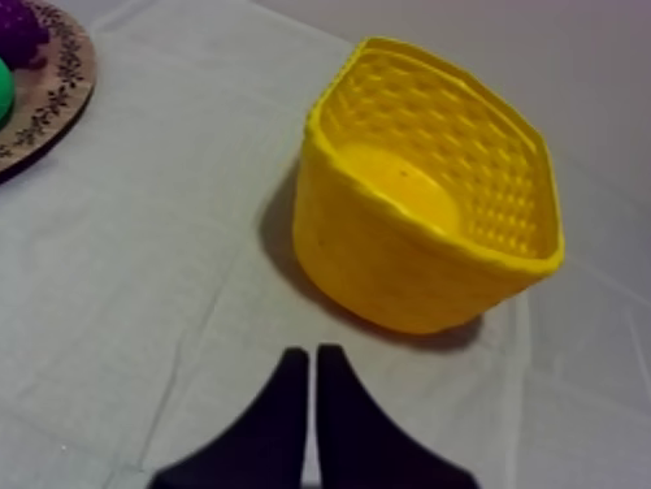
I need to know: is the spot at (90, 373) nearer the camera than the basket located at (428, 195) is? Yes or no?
Yes
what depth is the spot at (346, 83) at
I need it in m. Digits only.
0.360
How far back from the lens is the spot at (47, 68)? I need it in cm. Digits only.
36.3
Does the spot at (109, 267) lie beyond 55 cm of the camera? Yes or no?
No
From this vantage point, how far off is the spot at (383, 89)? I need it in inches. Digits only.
16.1
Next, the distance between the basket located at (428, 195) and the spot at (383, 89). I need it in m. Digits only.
0.100
